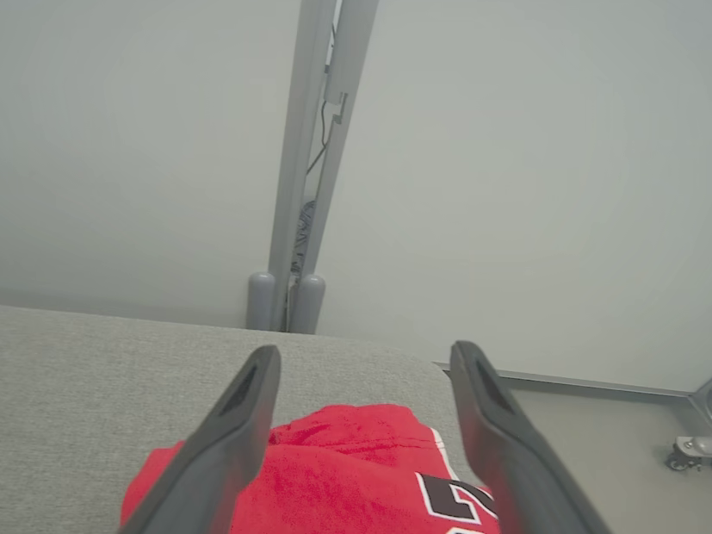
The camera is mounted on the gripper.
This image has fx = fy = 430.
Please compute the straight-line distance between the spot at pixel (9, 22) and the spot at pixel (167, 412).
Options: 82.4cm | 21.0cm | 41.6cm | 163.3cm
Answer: 41.6cm
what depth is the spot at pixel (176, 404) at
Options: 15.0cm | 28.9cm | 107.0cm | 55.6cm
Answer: 28.9cm
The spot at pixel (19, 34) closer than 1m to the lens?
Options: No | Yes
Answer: Yes
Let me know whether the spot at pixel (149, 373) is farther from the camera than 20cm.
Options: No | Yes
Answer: Yes
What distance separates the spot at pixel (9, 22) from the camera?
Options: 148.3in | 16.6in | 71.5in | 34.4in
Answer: 16.6in
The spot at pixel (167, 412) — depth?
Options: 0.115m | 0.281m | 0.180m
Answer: 0.281m
